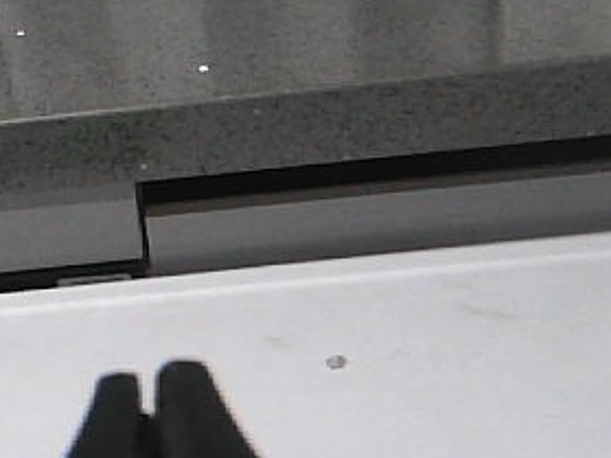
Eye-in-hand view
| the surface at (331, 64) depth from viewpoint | 54.4 cm. |
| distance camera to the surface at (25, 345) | 50.7 cm. |
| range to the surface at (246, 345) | 49.8 cm. |
